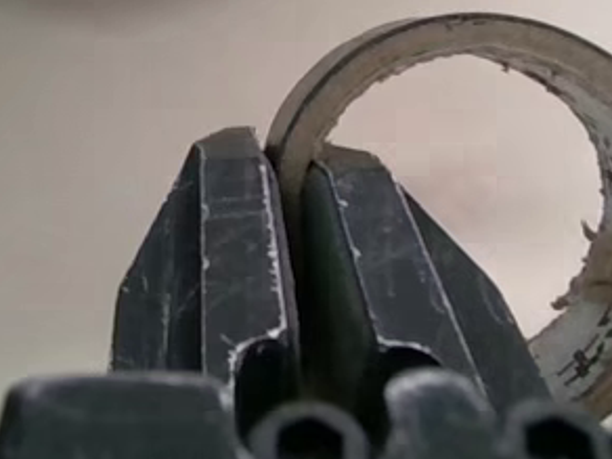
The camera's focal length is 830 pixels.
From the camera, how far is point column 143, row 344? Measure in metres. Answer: Close to 0.065 m.
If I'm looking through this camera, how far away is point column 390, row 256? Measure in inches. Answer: That's 2.8 in.
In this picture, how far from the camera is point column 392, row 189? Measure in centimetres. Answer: Depth: 8.1 cm.
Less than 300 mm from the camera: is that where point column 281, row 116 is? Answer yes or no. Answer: yes
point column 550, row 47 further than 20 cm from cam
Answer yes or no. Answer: no
